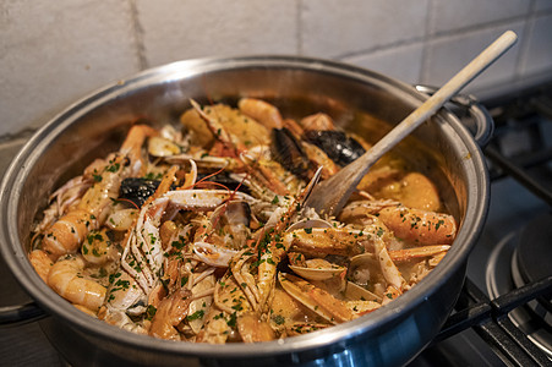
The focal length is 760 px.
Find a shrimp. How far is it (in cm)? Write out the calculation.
Position in the image: (97, 197)
Edges: (50, 257), (151, 127)
Size in the image = √((151 - 50)² + (257 - 127)²) = 165 px
Actual size ≈ 11.1 cm
Depth = focal length · actual size / size in the image = 760 · 11.1 / 165 = 51.1 cm
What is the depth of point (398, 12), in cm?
64.4
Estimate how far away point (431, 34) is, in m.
0.674
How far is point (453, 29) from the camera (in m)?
0.680
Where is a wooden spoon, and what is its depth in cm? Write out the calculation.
Position in the image: (361, 165)
Edges: (312, 207), (513, 33)
Size in the image = √((513 - 312)² + (207 - 33)²) = 266 px
Actual size ≈ 17.3 cm
Depth = focal length · actual size / size in the image = 760 · 17.3 / 266 = 49.4 cm
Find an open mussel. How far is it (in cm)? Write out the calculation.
Position in the image: (335, 144)
Edges: (304, 132), (361, 154)
Size in the image = √((361 - 304)² + (154 - 132)²) = 61 px
Actual size ≈ 4.5 cm
Depth = focal length · actual size / size in the image = 760 · 4.5 / 61 = 56.1 cm
